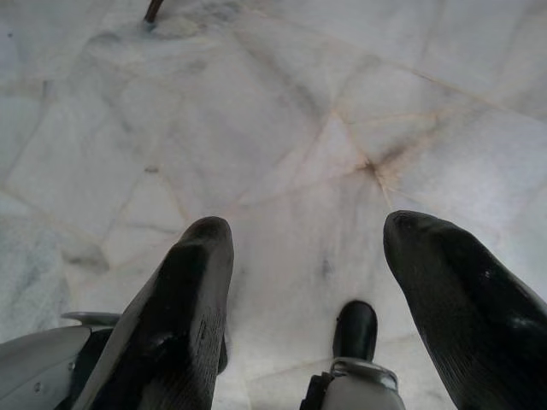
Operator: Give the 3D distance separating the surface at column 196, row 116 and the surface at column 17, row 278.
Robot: 54.1 cm.
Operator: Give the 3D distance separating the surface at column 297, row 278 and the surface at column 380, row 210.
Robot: 20.7 cm.
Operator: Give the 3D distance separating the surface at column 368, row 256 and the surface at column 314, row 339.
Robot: 18.3 cm.
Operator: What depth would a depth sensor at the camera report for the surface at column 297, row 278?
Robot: 66.5 cm.
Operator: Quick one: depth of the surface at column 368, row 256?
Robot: 65.0 cm.
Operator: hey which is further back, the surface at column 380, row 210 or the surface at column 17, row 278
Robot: The surface at column 17, row 278.
